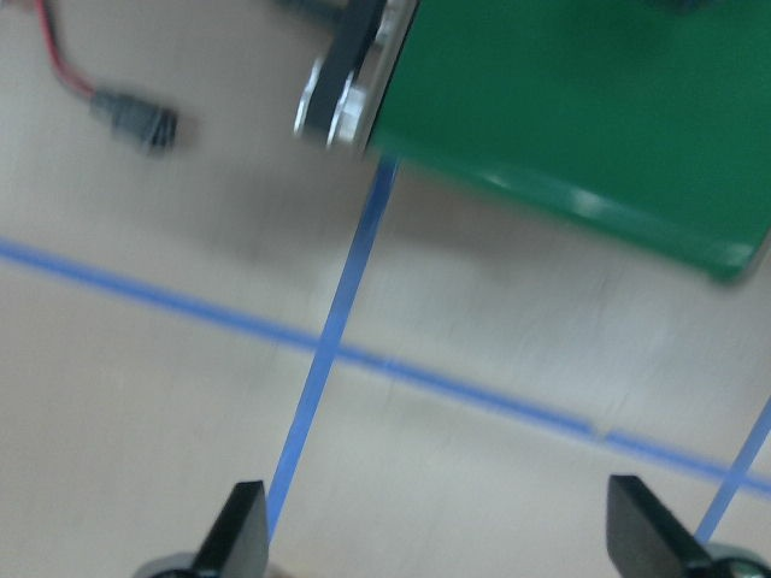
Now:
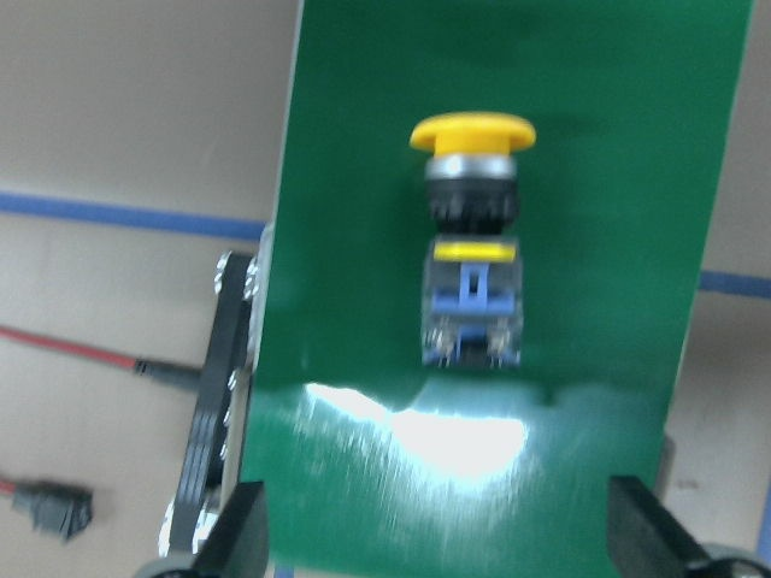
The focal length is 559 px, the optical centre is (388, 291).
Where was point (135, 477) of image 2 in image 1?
[228, 110]
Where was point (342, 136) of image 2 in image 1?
out of view
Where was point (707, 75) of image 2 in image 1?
out of view
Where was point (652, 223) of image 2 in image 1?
out of view
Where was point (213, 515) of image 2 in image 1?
[361, 94]
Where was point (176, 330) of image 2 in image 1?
out of view
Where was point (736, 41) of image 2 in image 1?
out of view
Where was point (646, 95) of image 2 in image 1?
out of view
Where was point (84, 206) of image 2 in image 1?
out of view
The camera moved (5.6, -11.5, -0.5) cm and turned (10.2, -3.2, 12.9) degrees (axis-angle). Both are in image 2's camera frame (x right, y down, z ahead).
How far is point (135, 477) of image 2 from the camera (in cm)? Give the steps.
Match in image 1: (228, 110)
Lens distortion: small
Corrected for the turn = (228, 110) rotated by (-10.2, 3.2, -12.9) degrees = (242, 250)
Shift in y = 250 - 477 = -227 px
Pixels from centre = 250 - 291 = -41 px
Depth = (focal length * move down - pixels from centre * move ahead) / shift = (559 * (-11.5) - (-41) * (-0.5)) / (-227) = (-6428.5 - 20.5) / (-227) = -6449 / (-227) = 28.4 cm
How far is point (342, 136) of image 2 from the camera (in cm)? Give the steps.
Match in image 1: out of view, so can't triangulate
Estimated depth: about 19.2 cm
